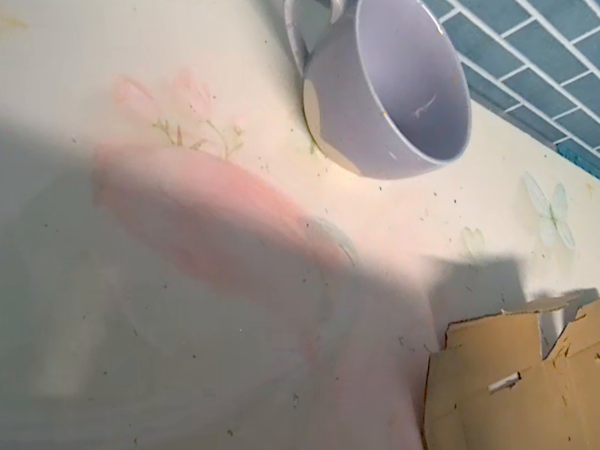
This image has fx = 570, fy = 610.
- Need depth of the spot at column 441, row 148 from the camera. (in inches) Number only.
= 15.3
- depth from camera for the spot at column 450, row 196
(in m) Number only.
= 0.506
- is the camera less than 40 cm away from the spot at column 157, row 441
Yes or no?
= yes
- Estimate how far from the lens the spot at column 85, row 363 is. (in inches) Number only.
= 10.5
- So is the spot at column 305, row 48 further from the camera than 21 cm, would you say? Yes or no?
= yes
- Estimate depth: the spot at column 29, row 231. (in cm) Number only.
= 27.0
